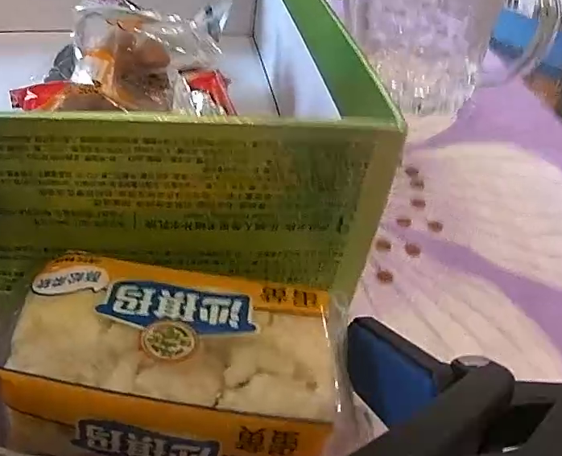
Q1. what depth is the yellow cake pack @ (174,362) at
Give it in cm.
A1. 11.6 centimeters

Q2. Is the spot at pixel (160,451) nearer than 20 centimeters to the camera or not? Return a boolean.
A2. True

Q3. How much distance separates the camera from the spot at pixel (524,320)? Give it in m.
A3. 0.190 meters

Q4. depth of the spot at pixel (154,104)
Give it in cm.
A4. 16.9 centimeters

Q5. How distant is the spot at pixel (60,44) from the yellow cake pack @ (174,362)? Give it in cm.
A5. 23.2 centimeters

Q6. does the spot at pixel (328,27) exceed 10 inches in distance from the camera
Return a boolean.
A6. False

